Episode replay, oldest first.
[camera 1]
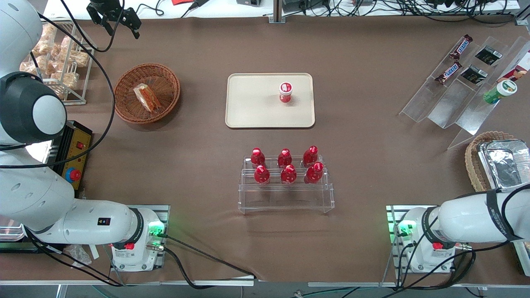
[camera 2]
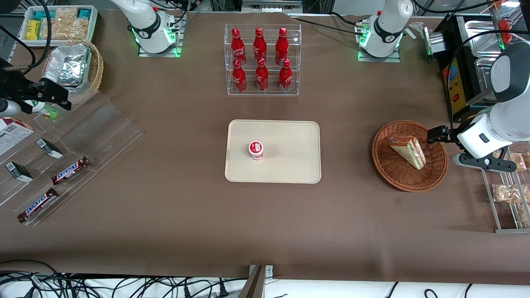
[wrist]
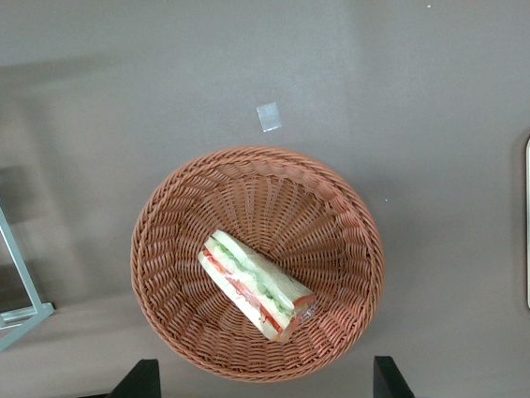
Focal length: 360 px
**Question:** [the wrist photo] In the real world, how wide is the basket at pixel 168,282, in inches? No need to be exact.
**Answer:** Around 12 in

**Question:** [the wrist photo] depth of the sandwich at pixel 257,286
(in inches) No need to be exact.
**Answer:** Around 15 in

